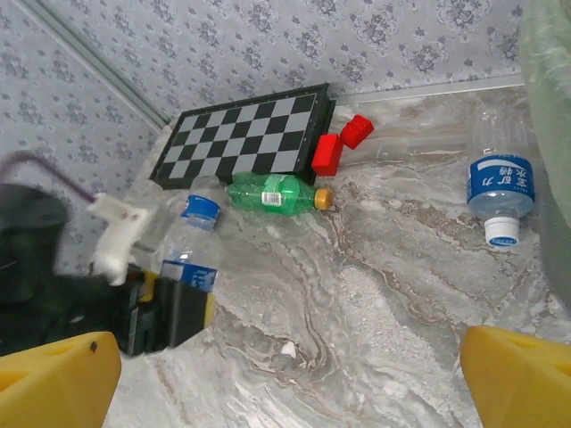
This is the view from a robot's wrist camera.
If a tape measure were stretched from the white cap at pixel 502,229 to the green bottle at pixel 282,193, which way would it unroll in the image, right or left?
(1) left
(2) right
(1)
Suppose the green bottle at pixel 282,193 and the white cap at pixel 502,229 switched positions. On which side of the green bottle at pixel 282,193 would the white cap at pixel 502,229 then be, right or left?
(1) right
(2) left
(2)
